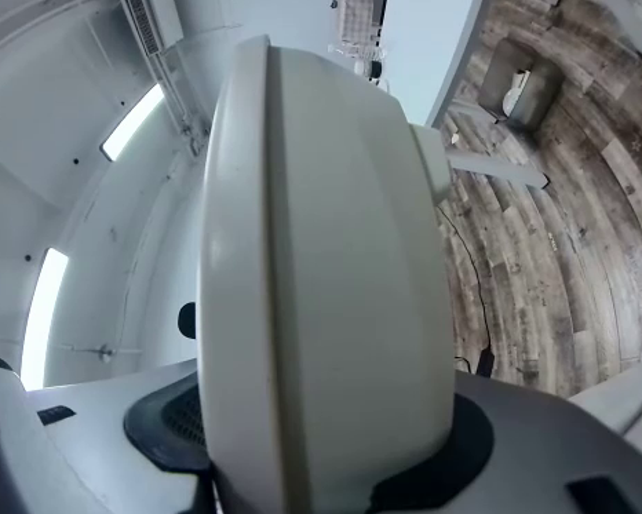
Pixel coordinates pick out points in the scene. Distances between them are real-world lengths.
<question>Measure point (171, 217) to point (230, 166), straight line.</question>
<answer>Roughly 3.21 metres.</answer>
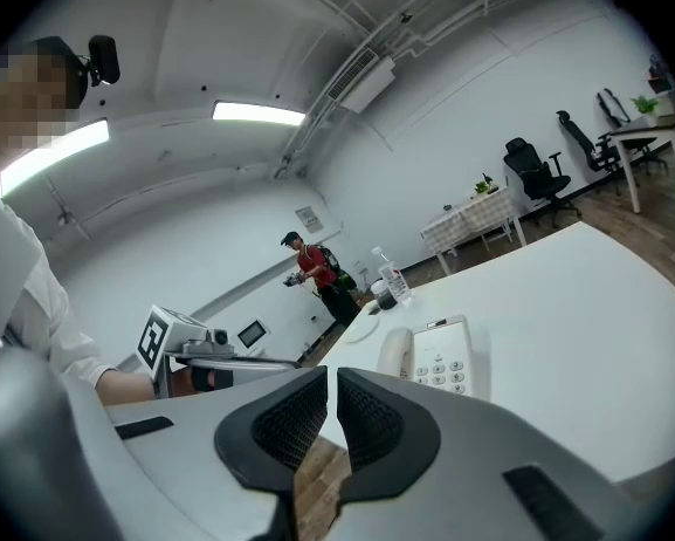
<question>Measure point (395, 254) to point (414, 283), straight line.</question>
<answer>Roughly 0.89 metres.</answer>
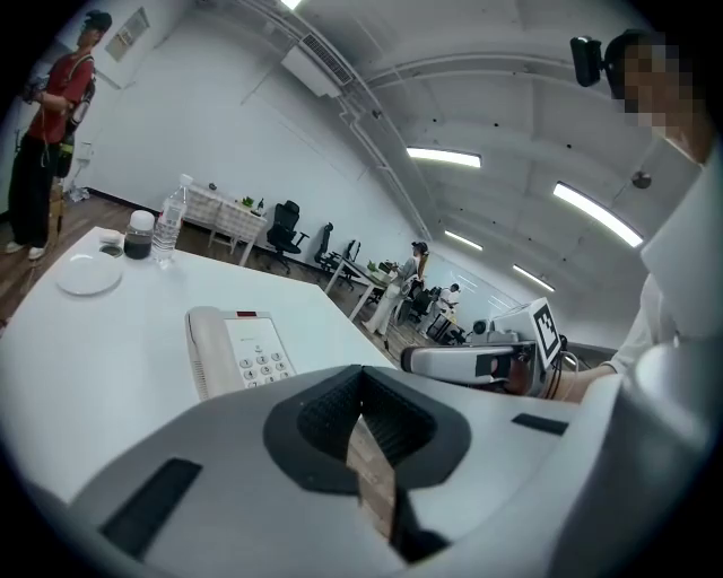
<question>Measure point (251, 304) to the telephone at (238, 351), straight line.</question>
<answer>Roughly 0.23 metres.</answer>
